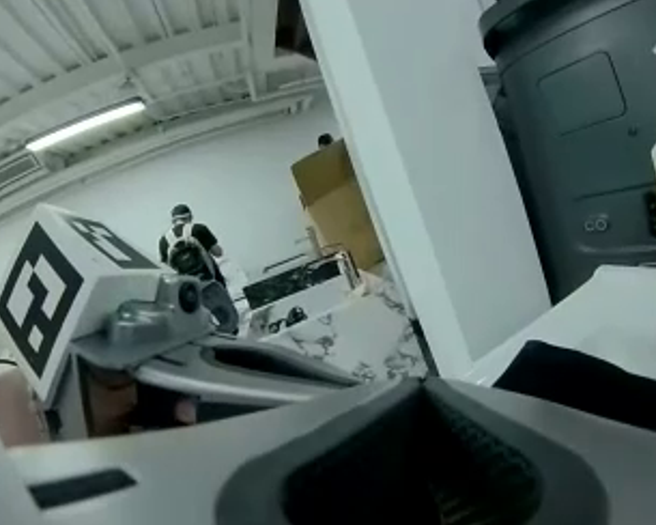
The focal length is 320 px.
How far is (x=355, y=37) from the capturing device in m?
0.525

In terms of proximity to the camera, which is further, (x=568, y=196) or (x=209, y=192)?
(x=209, y=192)

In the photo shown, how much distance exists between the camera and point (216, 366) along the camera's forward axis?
6.12 inches

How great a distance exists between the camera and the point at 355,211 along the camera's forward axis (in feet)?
5.678

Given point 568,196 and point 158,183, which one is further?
point 158,183

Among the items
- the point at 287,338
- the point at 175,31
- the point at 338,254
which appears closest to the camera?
the point at 287,338

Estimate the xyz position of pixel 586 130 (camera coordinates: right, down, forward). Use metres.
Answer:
(0.460, -0.239, 0.434)

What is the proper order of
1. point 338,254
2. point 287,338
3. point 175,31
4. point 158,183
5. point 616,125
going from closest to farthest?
point 616,125
point 287,338
point 338,254
point 175,31
point 158,183

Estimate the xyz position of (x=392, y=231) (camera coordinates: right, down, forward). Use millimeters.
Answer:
(142, -69, 714)

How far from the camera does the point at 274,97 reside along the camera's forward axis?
3.505 m

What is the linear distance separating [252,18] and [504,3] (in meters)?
2.396

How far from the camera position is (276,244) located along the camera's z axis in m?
3.714

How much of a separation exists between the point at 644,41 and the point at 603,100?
125 millimetres

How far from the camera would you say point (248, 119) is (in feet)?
11.940

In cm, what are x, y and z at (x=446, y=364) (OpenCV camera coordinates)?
(27.1, 25.1, 73.1)

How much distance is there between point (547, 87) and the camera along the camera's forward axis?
0.473 metres

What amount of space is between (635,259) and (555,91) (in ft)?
1.203

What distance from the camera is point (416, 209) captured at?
1.842 ft

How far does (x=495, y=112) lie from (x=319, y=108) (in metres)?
3.491

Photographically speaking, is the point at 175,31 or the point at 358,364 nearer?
the point at 358,364

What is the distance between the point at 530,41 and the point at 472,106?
18.3 centimetres

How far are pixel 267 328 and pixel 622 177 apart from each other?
91.3 centimetres

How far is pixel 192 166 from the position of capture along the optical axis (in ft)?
11.913
